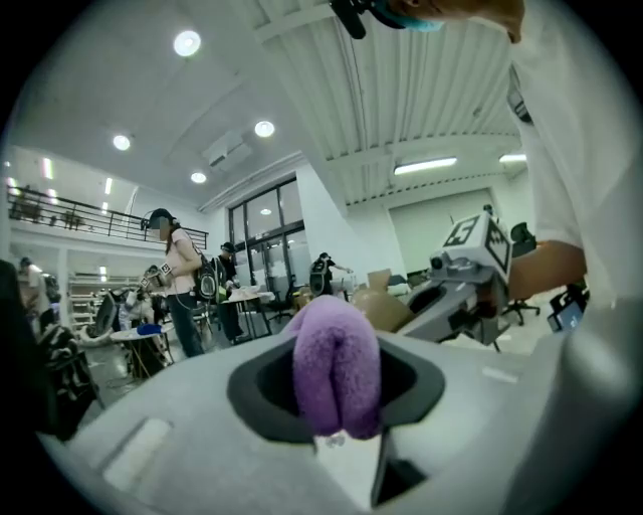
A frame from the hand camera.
Question: Distance from the point @ column 337, row 362 to pixel column 255, row 120?
Answer: about 5.19 metres

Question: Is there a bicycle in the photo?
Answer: No, there is no bicycle in view.

Question: Is pixel column 270, row 134 at less than 3 metres from the camera? Yes or no?
Answer: no

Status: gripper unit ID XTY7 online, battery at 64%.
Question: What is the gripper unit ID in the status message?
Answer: XTY7

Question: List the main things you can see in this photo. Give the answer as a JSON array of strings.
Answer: ["fuzzy purple object", "gripper", "black-and-white square marker", "people", "tables", "office chair", "ceiling lights", "windows", "balcony railing"]

Question: Give the 3D distance separating pixel column 363, row 273 and pixel column 277, row 196.
Answer: about 3.94 metres

Question: Tell me the distance between the camera and pixel column 393, row 230.
Answer: about 3.85 metres

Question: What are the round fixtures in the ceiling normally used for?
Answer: Lighting the room

